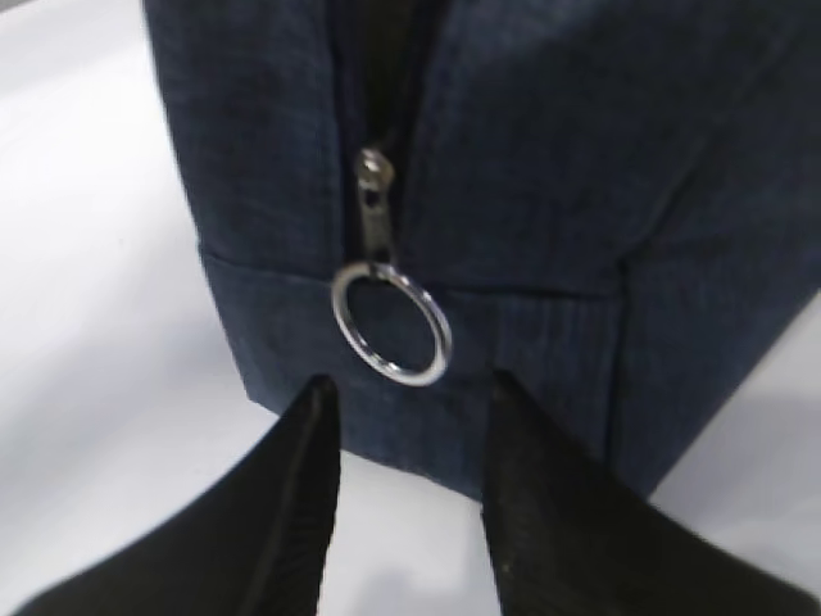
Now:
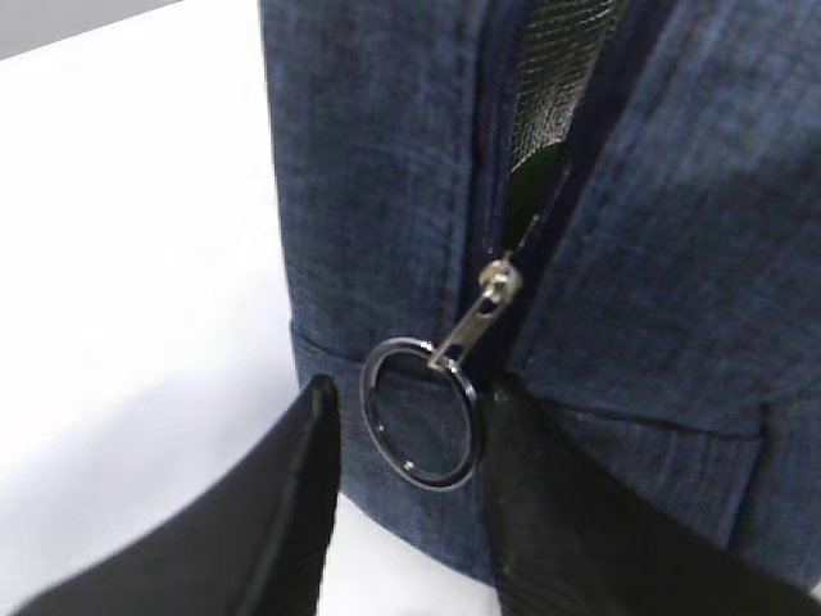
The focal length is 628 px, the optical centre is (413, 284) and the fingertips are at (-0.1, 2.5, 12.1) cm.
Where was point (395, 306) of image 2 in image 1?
[288, 208]
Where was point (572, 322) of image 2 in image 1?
[441, 203]
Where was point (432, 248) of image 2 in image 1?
[312, 148]
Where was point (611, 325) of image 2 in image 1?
[472, 201]
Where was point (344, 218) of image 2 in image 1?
[228, 128]
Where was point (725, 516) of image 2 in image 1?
[601, 371]
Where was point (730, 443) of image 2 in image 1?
[596, 304]
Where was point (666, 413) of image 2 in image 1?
[534, 280]
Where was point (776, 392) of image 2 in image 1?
[621, 247]
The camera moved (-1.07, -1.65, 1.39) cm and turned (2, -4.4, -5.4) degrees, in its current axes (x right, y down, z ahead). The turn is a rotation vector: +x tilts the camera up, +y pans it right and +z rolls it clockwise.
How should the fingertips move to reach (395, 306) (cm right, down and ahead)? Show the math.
In image 1: (288, 208)
Lens distortion: small
With the camera's turn undone = (288, 208) rotated by (-2, 4.4, 5.4) degrees = (344, 222)
Disparity in y = 222 - 306 = -84 px
Pixels from centre = 222 - 284 = -62 px
Depth = (focal length * move down - pixels from centre * move ahead) / disparity = (628 * (-1.65) - (-62) * 1.39) / (-84) = (-1036.2 - (-86.18)) / (-84) = -950.02 / (-84) = 11.3 cm
Right of the camera = (x - centre x) * depth / focal length = (395 - 413) * 11.3 / 628 = -0.3 cm
Down from the camera = (y - centre y) * depth / focal length = (306 - 284) * 11.3 / 628 = 0.4 cm
From the fingertips = (right, down, depth) - fingertips = (-0.3, 0.4, 11.3) - (-0.1, 2.5, 12.1) = (-0.2, -2.1, -0.8) cm
Is that point where the fingertips would close? no
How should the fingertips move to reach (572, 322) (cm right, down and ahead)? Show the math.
In image 1: (441, 203)
Lens distortion: small
With the camera's turn undone = (441, 203) rotated by (-2, 4.4, 5.4) degrees = (496, 230)
Disparity in y = 230 - 322 = -92 px
Pixels from centre = 230 - 284 = -54 px
Depth = (focal length * move down - pixels from centre * move ahead) / disparity = (628 * (-1.65) - (-54) * 1.39) / (-92) = (-1036.2 - (-75.06)) / (-92) = -961.14 / (-92) = 10.4 cm
Right of the camera = (x - centre x) * depth / focal length = (572 - 413) * 10.4 / 628 = 2.6 cm
Down from the camera = (y - centre y) * depth / focal length = (322 - 284) * 10.4 / 628 = 0.6 cm
From the fingertips = (right, down, depth) - fingertips = (2.6, 0.6, 10.4) - (-0.1, 2.5, 12.1) = (2.7, -1.9, -1.7) cm
Is that point where the fingertips would close? no
